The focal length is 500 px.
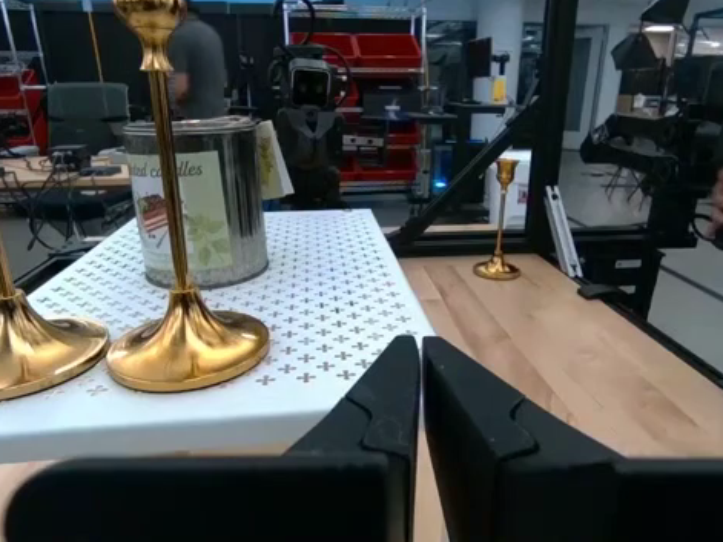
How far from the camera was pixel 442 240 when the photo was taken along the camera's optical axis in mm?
797

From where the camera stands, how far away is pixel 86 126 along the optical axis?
2.962 m

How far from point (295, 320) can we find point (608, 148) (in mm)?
931

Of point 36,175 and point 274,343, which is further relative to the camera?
point 36,175

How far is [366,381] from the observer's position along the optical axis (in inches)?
3.20

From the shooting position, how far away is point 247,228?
0.299 metres

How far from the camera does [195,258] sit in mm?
285

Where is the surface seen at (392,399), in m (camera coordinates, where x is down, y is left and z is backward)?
(0.019, -0.005, -0.074)

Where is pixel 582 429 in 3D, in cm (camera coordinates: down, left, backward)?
(12.3, -17.2, -37.8)

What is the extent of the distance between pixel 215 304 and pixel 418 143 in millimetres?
4436

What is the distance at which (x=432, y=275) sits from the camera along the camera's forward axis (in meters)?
0.699

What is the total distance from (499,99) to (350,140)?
3443 mm

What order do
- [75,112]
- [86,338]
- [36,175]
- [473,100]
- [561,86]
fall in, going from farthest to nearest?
[473,100]
[75,112]
[36,175]
[561,86]
[86,338]

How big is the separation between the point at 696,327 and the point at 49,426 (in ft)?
9.361

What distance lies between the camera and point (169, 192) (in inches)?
7.68

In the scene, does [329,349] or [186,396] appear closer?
[186,396]

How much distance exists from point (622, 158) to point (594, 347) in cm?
57.1

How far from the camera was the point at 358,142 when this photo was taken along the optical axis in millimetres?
596

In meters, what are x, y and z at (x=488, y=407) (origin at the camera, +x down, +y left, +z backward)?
(0.020, -0.018, -0.070)

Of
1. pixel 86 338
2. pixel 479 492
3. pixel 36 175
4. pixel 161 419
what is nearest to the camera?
pixel 479 492

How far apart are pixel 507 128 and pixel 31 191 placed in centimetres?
201.1

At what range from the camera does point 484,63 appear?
370.3cm

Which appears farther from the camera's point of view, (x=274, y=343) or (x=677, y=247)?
(x=677, y=247)
